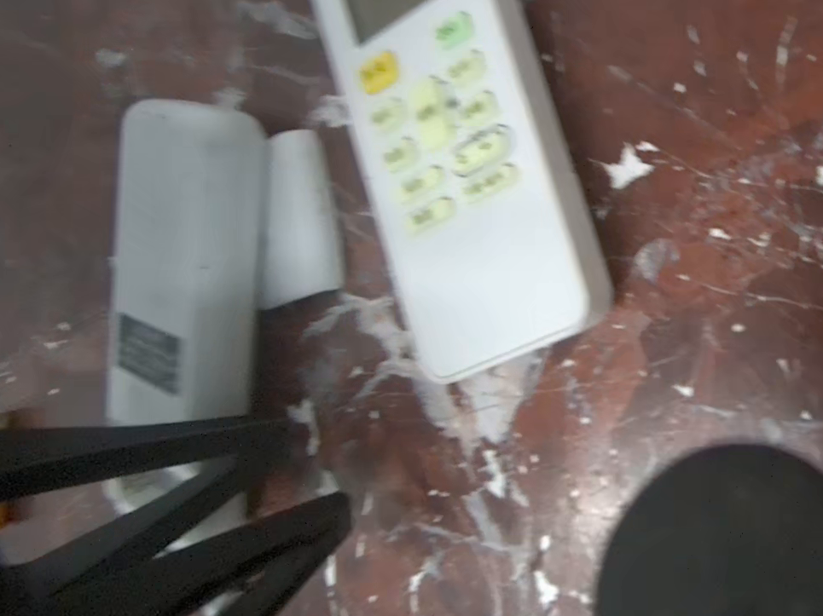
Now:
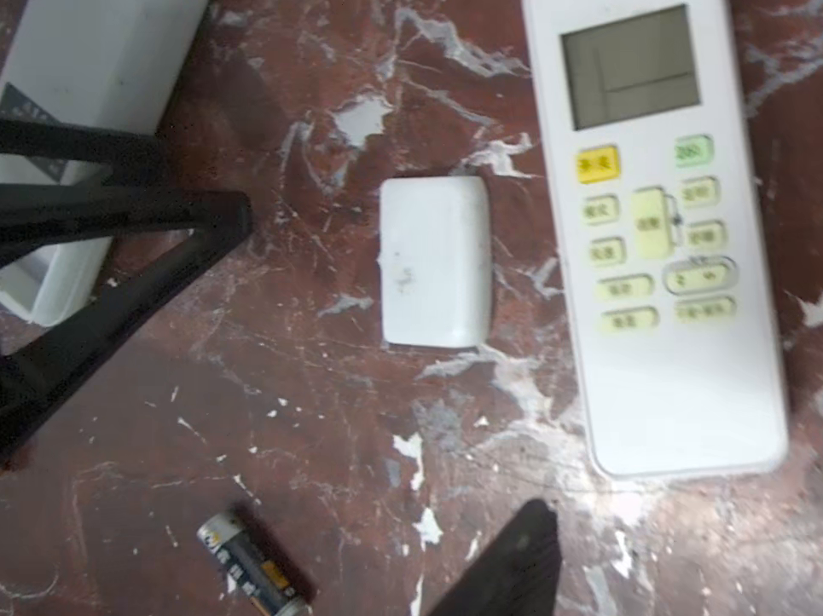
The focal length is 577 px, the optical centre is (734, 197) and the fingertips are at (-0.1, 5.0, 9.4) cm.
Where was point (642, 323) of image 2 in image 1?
[439, 214]
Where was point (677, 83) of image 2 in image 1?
out of view
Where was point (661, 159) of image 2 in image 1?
[429, 48]
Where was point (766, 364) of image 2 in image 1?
[554, 221]
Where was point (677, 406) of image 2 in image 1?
[484, 290]
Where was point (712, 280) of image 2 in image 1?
[490, 150]
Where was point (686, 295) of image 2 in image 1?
[472, 173]
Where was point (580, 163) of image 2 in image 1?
[363, 75]
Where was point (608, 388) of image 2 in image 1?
[423, 290]
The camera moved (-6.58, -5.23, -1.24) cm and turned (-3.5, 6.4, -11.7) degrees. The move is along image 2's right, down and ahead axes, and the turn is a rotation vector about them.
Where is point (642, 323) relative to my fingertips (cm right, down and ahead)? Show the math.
In image 1: (439, 214)
Lens distortion: small
Without the rotation = (439, 214) rotated by (3.5, -6.4, 11.7) degrees = (358, 108)
Parallax in x = 358 - 642 = -284 px
Pixels from centre = 358 - 734 = -376 px
Depth = (focal length * move right - pixels from centre * move ahead) / parallax = (577 * (-6.58) - (-376) * (-1.24)) / (-284) = (-3796.66 - 466.24) / (-284) = -4262.9 / (-284) = 15.0 cm
Right of the camera: about -2.4 cm
Down from the camera: about 3.0 cm
From the fingertips = (right, down, depth) - fingertips = (-2.4, 3.0, 15.0) - (-0.1, 5.0, 9.4) = (-2.3, -2.0, 5.6) cm
Is that point where the fingertips would close? no
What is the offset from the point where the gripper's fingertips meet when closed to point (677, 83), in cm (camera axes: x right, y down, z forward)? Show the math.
In image 1: out of view, so can't triangulate
Depth: about 14.9 cm
Right of the camera = (x - centre x) * depth / focal length = (677 - 734) * 14.9 / 577 = -1.5 cm
Down from the camera = (y - centre y) * depth / focal length = (83 - 197) * 14.9 / 577 = -2.9 cm
From the fingertips = (right, down, depth) - fingertips = (-1.5, -2.9, 14.9) - (-0.1, 5.0, 9.4) = (-1.4, -7.9, 5.5) cm
Is that point where the fingertips would close? no
